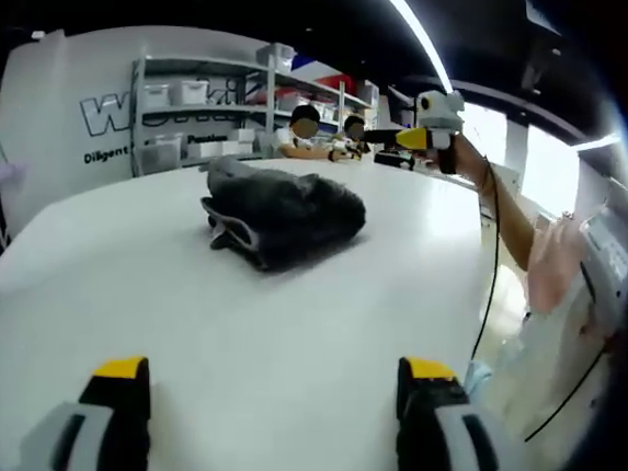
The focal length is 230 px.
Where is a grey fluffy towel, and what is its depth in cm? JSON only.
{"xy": [275, 216], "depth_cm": 21.8}
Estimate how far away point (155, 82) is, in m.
1.730
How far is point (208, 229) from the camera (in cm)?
32.6
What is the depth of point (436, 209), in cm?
52.5
